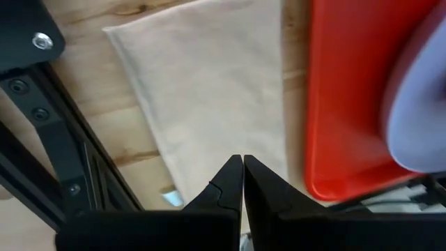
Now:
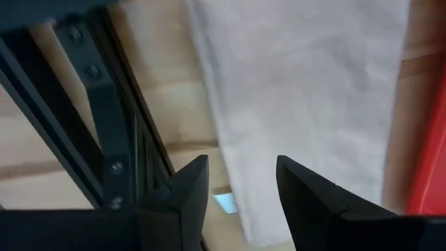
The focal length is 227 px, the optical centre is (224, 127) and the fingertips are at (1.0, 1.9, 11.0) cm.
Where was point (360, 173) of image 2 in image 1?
[270, 159]
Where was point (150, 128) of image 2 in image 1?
[98, 150]
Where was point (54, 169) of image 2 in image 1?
[3, 198]
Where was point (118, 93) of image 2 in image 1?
[66, 127]
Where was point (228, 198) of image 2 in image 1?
[174, 194]
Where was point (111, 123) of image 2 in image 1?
[65, 154]
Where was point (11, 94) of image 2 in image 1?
out of view
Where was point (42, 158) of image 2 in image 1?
out of view
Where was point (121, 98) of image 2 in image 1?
[70, 131]
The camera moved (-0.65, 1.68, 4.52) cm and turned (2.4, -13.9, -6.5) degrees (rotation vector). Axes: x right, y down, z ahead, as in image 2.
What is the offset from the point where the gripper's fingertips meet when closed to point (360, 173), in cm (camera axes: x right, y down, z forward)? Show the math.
Match in image 1: (270, 159)
Lens distortion: small
Without the rotation = (270, 159) rotated by (-2.4, 13.9, 6.5) degrees = (327, 181)
Disparity in x = 327 - 360 = -33 px
Pixels from centre = 327 - 224 = 103 px
Depth = (focal length * move right - pixels from centre * move ahead) / disparity = (227 * (-0.65) - 103 * 4.52) / (-33) = (-147.55 - 465.56) / (-33) = -613.11 / (-33) = 18.6 cm
Right of the camera ≈ 11.3 cm
Down from the camera ≈ 3.9 cm
Offset = (right, down, depth) - fingertips = (11.3, 3.9, 18.6) - (1.0, 1.9, 11.0) = (10.3, 2.0, 7.6) cm
Would closing now pinch that exact spot? no
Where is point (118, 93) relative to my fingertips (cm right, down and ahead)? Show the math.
Match in image 1: (66, 127)
Lens distortion: small
Without the rotation = (66, 127) rotated by (-2.4, 13.9, 6.5) degrees = (137, 123)
Disparity in y = 123 - 93 = 30 px
Pixels from centre = 123 - 127 = -4 px
Depth = (focal length * move down - pixels from centre * move ahead) / disparity = (227 * 1.68 - (-4) * 4.52) / 30 = (381.36 - (-18.08)) / 30 = 399.44 / 30 = 13.3 cm
Right of the camera = (x - centre x) * depth / focal length = (118 - 224) * 13.3 / 227 = -6.2 cm
Down from the camera = (y - centre y) * depth / focal length = (93 - 127) * 13.3 / 227 = -2.0 cm
Offset = (right, down, depth) - fingertips = (-6.2, -2.0, 13.3) - (1.0, 1.9, 11.0) = (-7.2, -3.9, 2.3) cm
Would closing now pinch that exact spot? no
